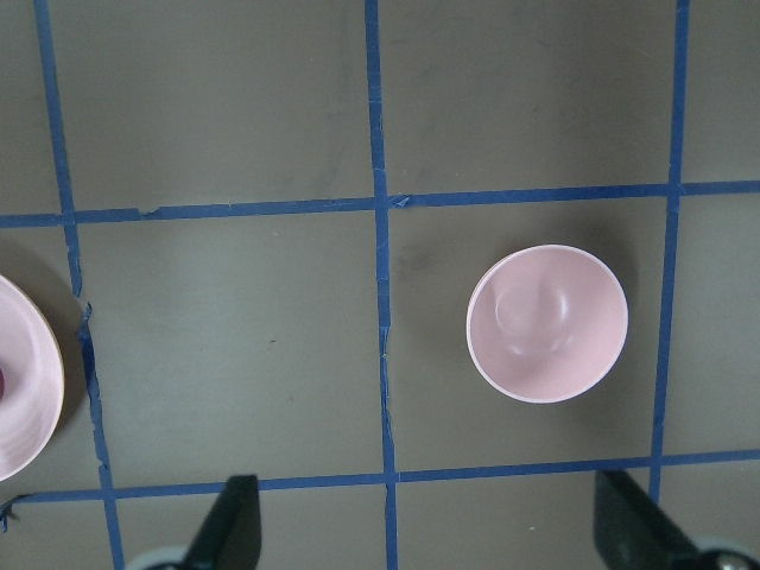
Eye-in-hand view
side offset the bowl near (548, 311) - right by 12 cm
